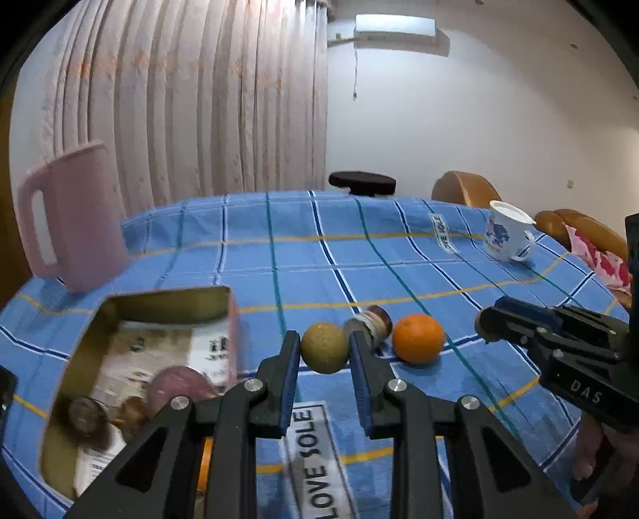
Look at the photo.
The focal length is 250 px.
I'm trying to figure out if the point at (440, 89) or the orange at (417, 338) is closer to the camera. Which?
It looks like the orange at (417, 338) is nearer.
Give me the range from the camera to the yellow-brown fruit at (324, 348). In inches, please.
It's about 4.4 in away.
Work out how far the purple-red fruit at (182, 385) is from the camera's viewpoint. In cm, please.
That's 11.6 cm.
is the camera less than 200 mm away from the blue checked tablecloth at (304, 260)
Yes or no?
no
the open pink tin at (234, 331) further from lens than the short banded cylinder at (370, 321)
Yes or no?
no
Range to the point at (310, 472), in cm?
Roughly 11.6 cm from the viewpoint.
